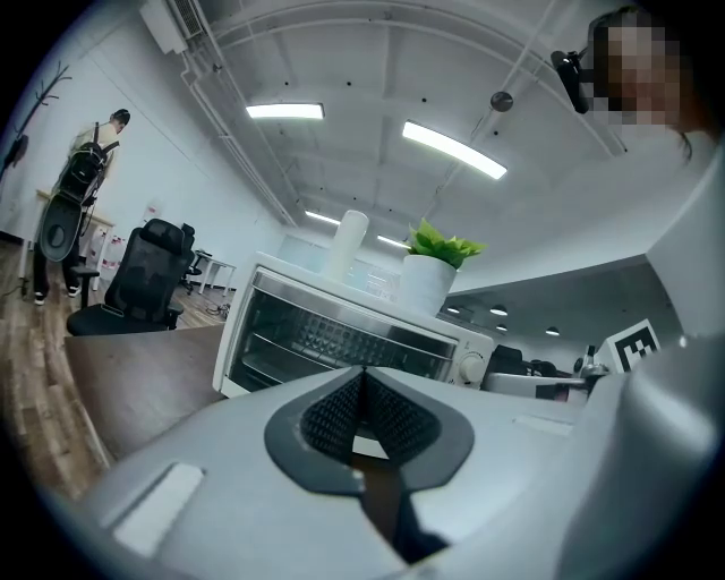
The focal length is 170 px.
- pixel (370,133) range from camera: 2.30 meters
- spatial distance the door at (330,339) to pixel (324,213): 5.52 meters
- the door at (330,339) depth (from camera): 0.25 meters
